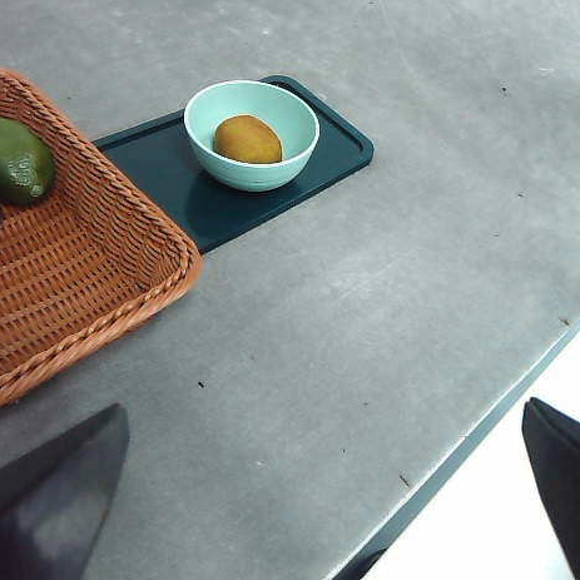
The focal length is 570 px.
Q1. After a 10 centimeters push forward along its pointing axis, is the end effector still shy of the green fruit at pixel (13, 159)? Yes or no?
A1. yes

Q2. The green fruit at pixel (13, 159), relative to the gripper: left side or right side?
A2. left

